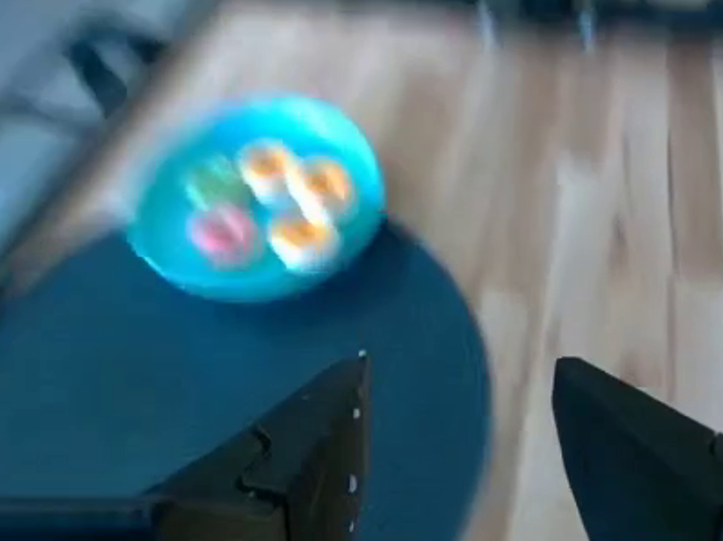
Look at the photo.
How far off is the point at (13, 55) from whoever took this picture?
228.9 cm
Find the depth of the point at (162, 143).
56.5 cm
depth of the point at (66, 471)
38.8 cm
